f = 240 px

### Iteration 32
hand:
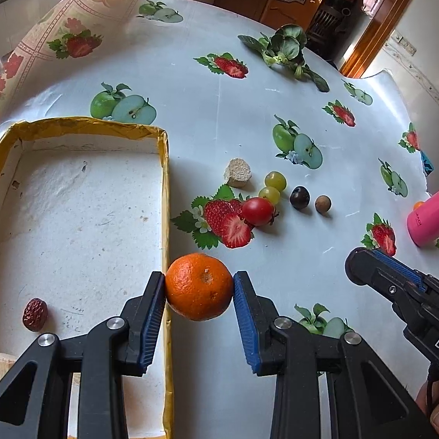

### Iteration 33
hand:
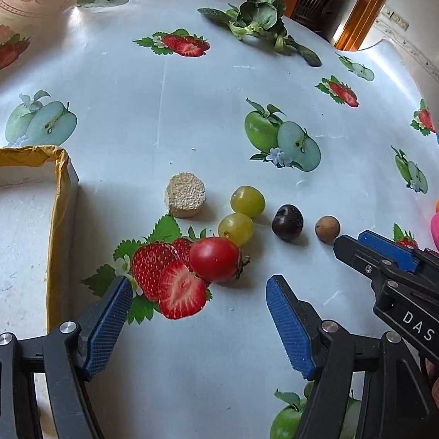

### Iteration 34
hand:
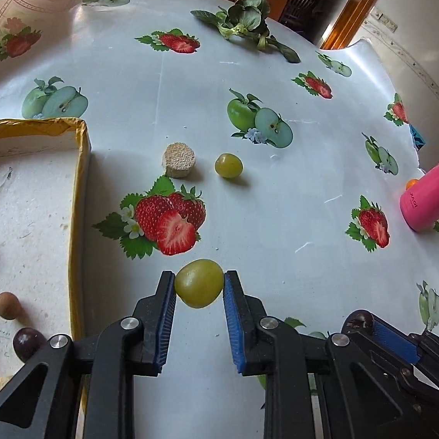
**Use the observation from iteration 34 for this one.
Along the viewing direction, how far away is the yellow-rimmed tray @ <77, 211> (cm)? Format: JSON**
{"answer_cm": 15}

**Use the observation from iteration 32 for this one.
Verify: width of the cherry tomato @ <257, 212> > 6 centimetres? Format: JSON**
{"answer": false}

